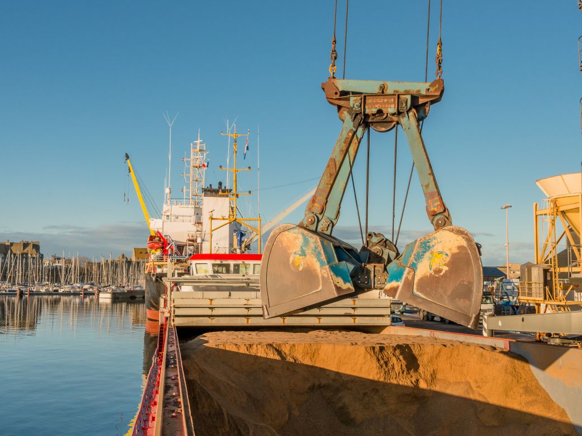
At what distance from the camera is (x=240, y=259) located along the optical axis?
41.1 metres

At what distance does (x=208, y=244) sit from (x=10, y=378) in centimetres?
3371

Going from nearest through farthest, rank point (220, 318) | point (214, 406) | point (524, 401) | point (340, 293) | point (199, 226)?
point (340, 293), point (214, 406), point (524, 401), point (220, 318), point (199, 226)

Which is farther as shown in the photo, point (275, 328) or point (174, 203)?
point (174, 203)

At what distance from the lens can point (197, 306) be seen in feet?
75.8

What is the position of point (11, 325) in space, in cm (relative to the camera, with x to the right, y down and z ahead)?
(-2701, 1041, 5882)

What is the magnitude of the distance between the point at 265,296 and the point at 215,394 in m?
4.44

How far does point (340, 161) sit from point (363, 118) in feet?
2.80

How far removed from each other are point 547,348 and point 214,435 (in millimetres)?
8626

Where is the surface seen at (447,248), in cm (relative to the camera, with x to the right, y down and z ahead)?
(243, 48, 974)

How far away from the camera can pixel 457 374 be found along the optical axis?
55.9 feet

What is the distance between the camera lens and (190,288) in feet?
111

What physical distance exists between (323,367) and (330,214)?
790cm

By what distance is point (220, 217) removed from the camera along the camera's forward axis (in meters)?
62.3

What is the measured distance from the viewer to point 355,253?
35.1 ft

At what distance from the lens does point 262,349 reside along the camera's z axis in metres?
17.4

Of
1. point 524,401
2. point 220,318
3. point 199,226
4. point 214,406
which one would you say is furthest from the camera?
point 199,226

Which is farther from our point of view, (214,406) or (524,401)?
(524,401)

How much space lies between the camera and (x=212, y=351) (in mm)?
17087

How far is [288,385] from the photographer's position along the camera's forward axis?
1663 centimetres

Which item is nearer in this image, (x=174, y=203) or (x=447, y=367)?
(x=447, y=367)

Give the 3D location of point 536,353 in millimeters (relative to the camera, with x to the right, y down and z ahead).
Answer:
(6122, 3402, 15697)

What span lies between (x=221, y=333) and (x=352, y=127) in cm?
1212
